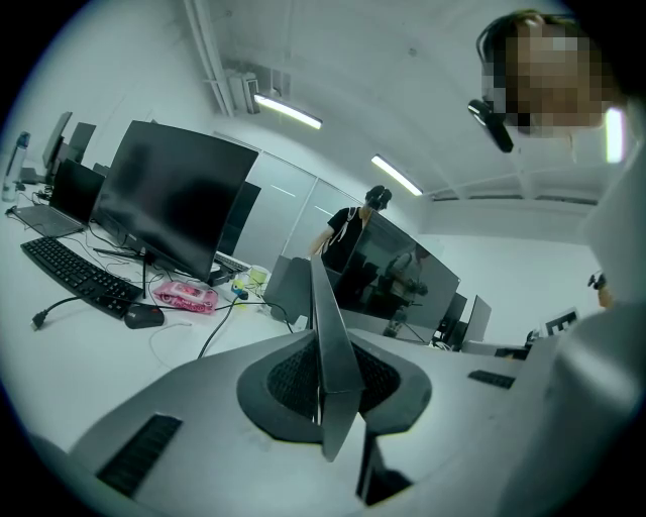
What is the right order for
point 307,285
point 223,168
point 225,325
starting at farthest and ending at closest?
point 307,285 > point 225,325 > point 223,168

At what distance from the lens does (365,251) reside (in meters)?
0.408

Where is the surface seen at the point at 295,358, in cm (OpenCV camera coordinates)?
(-1.6, 5.4, 7.1)

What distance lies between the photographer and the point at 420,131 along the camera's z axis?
1895 mm

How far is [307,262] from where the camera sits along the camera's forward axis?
514 millimetres

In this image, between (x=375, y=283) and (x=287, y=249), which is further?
(x=287, y=249)

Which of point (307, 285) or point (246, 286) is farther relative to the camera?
point (246, 286)

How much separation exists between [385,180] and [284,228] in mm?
2522

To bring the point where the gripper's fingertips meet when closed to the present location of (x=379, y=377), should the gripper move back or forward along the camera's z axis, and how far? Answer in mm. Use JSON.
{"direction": "back", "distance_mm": 47}

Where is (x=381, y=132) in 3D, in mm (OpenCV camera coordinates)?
(1067, -2382, 2353)

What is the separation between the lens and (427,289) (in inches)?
20.25

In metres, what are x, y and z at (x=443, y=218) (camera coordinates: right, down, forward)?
(2.854, -0.915, 3.082)

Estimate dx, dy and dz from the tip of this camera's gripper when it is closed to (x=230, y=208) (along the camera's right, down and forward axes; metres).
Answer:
(-0.235, -0.168, 0.212)

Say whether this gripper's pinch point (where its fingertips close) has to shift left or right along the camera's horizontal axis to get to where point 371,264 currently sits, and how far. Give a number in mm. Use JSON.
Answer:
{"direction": "right", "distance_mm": 124}

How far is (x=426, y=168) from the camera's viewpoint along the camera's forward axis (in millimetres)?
2596

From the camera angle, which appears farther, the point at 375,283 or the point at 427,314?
the point at 427,314

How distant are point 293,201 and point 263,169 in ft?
2.879

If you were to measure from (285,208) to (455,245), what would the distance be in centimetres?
356.2

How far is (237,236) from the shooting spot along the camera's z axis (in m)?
0.672

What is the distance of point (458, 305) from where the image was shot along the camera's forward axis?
1098 millimetres

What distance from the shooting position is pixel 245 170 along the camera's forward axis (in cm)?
31.5

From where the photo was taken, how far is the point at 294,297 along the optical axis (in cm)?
51.9

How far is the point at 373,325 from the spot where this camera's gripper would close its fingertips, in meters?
0.427

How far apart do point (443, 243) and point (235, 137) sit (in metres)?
4.955

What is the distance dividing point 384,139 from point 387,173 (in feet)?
2.740

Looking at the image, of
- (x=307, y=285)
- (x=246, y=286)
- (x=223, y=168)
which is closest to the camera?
(x=223, y=168)

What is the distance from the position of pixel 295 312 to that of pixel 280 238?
2463 millimetres
